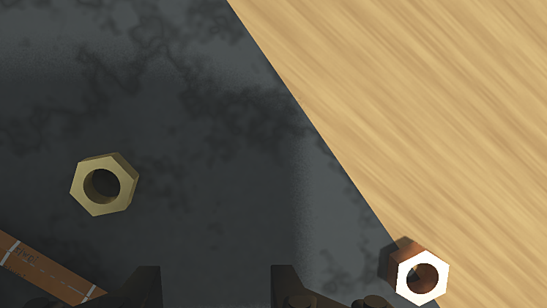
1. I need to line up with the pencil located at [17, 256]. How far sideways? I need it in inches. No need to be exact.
2 to the left
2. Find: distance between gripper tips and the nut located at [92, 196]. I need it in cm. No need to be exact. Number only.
5
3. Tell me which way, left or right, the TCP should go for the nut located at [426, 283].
right
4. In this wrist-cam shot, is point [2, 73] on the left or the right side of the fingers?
left
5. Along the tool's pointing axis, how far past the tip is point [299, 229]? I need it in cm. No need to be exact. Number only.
3
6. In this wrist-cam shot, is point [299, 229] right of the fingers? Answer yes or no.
Yes
